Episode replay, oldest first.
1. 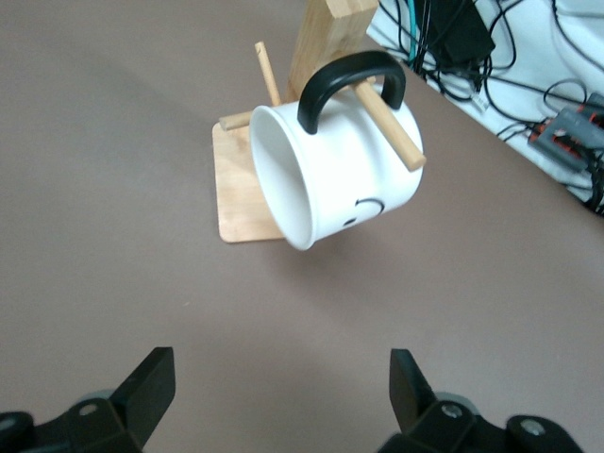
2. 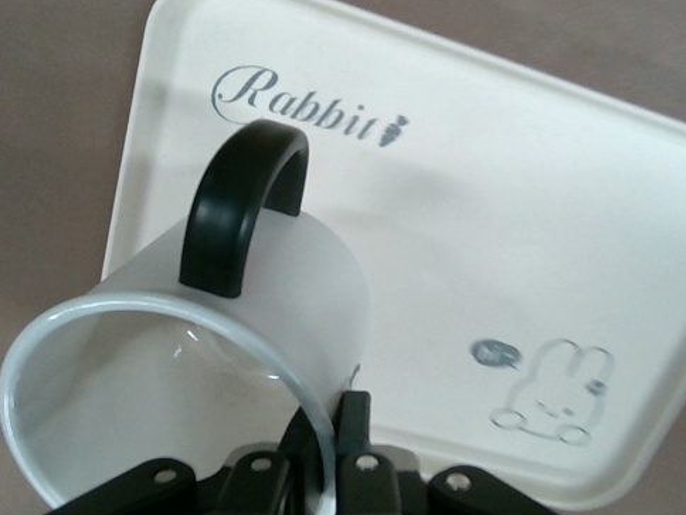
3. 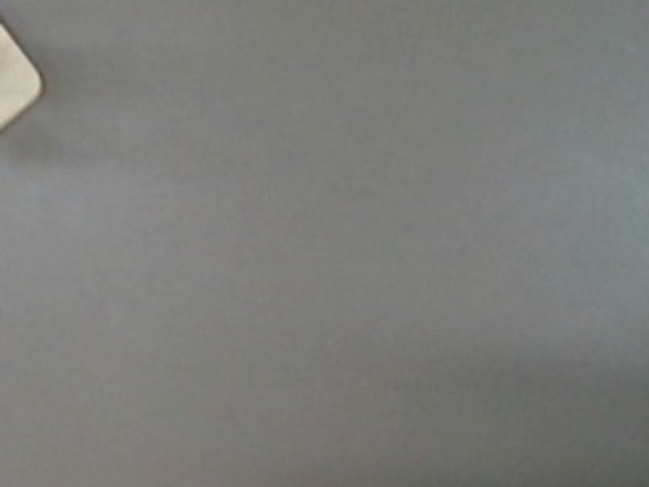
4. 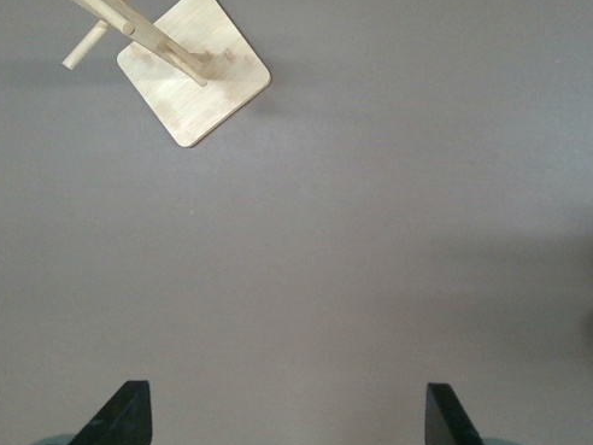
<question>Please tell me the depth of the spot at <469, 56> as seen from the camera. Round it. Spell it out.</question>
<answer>sixty-one centimetres</answer>
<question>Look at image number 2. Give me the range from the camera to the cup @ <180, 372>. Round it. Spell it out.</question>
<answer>twenty-one centimetres</answer>
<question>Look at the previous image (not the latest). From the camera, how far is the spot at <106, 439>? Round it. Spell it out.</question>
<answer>sixty-three centimetres</answer>
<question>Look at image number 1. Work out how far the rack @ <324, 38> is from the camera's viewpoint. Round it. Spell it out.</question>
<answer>eighteen centimetres</answer>
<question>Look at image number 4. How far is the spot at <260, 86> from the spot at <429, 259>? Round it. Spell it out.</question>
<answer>thirty-three centimetres</answer>
